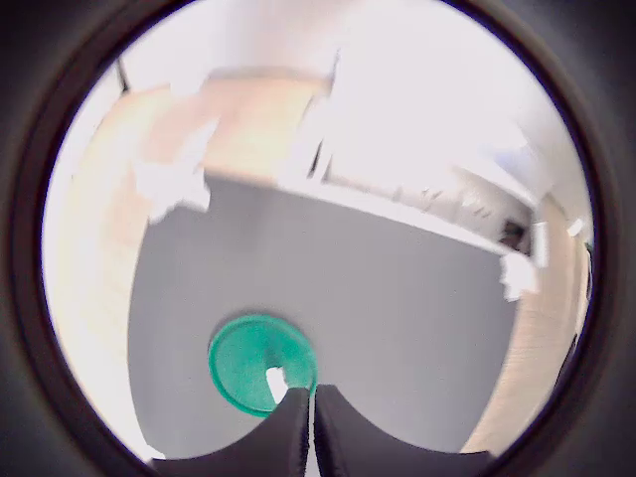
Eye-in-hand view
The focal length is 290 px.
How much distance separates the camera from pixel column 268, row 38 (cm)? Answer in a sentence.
The camera sees pixel column 268, row 38 at a depth of 17.6 cm.
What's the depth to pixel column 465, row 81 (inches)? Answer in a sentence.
From the viewpoint of this photo, pixel column 465, row 81 is 6.5 in away.
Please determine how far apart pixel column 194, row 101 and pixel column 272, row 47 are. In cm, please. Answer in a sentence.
Pixel column 272, row 47 lies at a distance from pixel column 194, row 101 of about 12.1 cm.
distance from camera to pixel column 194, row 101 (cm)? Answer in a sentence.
In this image, the depth of pixel column 194, row 101 is roughly 24.9 cm.
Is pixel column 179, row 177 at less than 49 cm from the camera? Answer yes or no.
yes
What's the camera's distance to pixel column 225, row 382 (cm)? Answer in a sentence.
The estimated depth of pixel column 225, row 382 from the camera is 18.7 cm.
